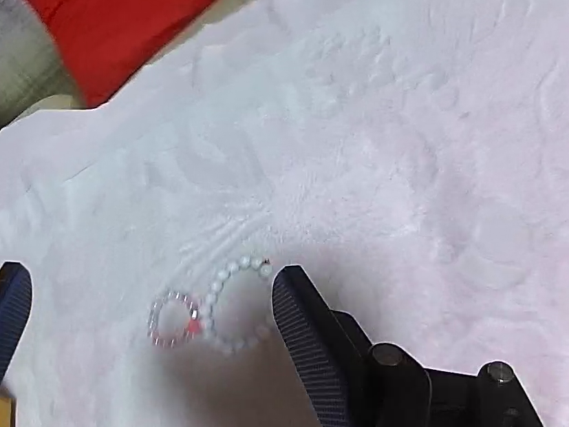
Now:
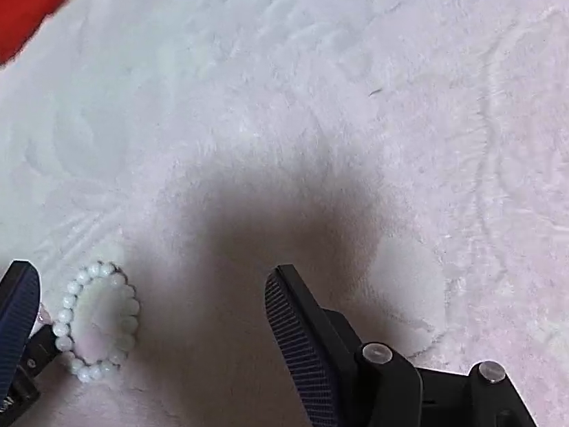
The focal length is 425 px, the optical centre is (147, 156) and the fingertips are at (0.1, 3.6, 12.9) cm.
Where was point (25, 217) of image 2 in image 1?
[155, 227]
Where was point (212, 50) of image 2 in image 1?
[332, 90]
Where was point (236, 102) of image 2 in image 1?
[358, 128]
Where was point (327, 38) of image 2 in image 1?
[426, 79]
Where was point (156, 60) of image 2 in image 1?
[279, 98]
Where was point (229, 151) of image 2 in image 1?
[356, 163]
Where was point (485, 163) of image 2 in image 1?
[542, 157]
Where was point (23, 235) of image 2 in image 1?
[153, 243]
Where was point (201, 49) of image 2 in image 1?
[321, 89]
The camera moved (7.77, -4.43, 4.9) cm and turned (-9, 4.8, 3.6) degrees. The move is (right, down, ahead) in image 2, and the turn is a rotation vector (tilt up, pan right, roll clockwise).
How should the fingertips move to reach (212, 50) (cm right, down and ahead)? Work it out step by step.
In image 1: (332, 90)
Lens distortion: too large to triangulate
Depth by eye ≈ 27.9 cm
Right of the camera ≈ 4.4 cm
Down from the camera ≈ -7.2 cm
Offset = (right, down, depth) − fingertips = (4.4, -7.2, 27.9) − (0.1, 3.6, 12.9) = (4.3, -10.8, 15.0) cm
Between the fingers? no
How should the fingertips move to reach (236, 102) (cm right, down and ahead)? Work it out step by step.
In image 1: (358, 128)
Lens distortion: too large to triangulate
Depth by eye ≈ 24.2 cm
Right of the camera = (x − centre x) × depth ÷ focal length = (236 − 147) × 24.2 ÷ 425 = 5.1 cm
Down from the camera = (y − centre y) × depth ÷ focal length = (102 − 156) × 24.2 ÷ 425 = -3.1 cm
Offset = (right, down, depth) − fingertips = (5.1, -3.1, 24.2) − (0.1, 3.6, 12.9) = (5.0, -6.7, 11.3) cm
Between the fingers? no
